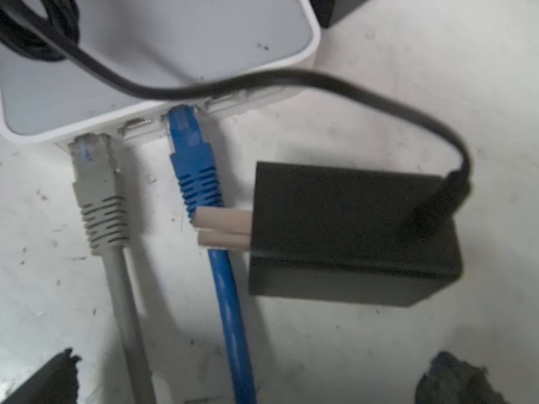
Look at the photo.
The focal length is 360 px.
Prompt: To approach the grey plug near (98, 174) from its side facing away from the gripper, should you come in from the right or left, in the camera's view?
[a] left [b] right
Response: [a] left

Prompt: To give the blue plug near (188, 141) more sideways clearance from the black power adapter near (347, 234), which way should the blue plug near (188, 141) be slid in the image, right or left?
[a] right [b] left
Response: [b] left

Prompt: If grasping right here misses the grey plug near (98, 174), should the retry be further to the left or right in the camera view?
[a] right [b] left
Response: [b] left

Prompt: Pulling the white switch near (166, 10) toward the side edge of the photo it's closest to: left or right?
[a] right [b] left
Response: [b] left

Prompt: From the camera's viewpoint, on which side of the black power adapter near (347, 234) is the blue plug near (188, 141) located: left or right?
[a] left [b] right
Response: [a] left

